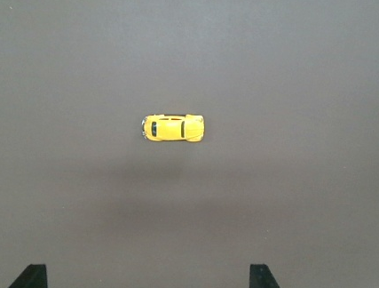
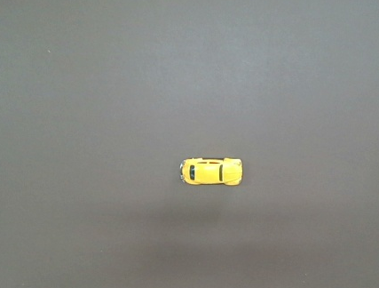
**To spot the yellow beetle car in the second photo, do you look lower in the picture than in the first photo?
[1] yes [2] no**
[1] yes

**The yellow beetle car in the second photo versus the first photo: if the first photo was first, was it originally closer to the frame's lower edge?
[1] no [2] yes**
[1] no

